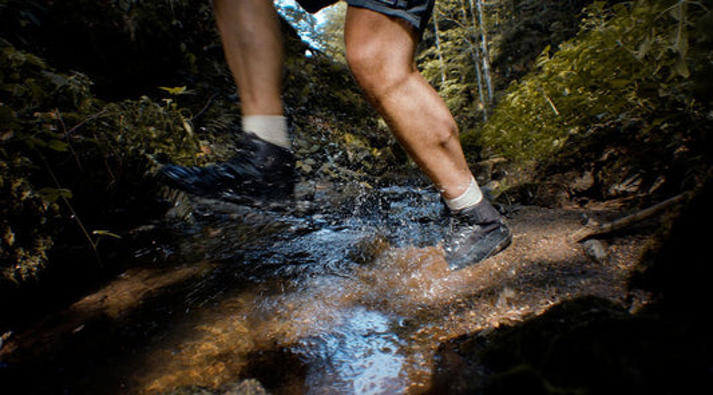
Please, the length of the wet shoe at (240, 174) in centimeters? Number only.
29.1
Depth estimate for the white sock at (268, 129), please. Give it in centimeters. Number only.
72.4
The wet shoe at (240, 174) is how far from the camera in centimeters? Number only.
76.3
